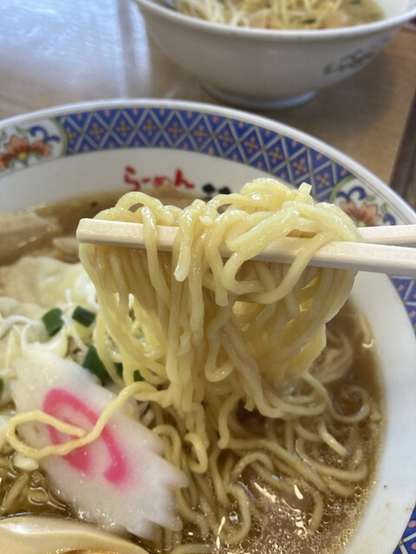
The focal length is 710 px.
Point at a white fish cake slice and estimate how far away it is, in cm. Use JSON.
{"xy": [105, 462], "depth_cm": 19.9}
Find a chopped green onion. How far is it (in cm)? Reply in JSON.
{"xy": [94, 363], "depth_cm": 21.4}
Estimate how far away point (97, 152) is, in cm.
25.1
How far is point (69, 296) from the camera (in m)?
0.231
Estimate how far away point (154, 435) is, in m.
0.203
